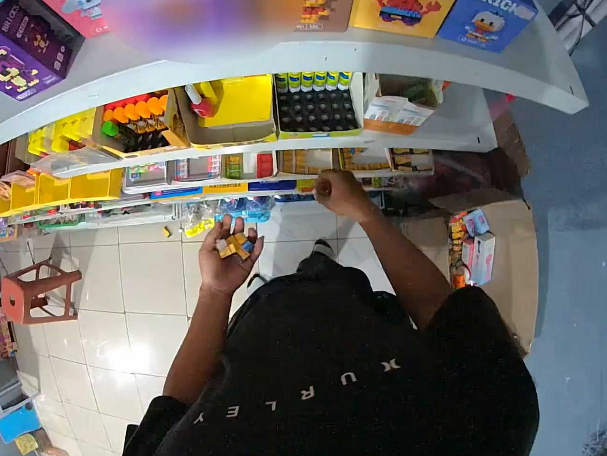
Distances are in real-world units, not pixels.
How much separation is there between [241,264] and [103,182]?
60.8 centimetres

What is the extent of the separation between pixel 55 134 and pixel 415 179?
109.3 cm

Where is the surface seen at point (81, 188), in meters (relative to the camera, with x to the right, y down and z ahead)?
(-0.747, -0.143, 0.768)

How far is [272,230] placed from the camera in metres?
1.44

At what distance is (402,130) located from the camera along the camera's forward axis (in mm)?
450

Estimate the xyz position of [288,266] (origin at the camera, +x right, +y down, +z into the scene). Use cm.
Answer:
(-7.3, 19.4, 146.4)

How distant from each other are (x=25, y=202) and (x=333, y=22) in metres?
1.29

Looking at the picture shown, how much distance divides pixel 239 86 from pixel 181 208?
0.94 metres

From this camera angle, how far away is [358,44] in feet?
0.67

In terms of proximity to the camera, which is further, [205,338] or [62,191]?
[62,191]

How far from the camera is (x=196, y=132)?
16.85 inches

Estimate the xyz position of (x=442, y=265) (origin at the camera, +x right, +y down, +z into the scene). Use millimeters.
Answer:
(331, 84, 628)

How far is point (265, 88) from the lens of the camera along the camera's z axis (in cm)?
43.0

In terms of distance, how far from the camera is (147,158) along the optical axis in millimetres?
428

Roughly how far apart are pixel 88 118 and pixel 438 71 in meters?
0.48

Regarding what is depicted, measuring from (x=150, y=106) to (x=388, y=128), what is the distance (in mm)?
372

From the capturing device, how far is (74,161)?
0.41 meters

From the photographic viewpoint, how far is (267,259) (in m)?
1.45

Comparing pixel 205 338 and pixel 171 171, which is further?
pixel 171 171

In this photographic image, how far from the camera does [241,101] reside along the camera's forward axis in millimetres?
434

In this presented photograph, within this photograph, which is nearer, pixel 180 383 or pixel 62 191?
pixel 180 383
